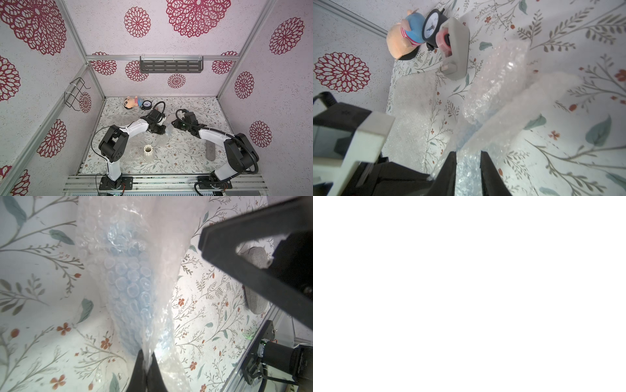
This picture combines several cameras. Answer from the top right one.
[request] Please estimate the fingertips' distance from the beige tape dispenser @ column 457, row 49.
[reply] That's about 19.9 cm.
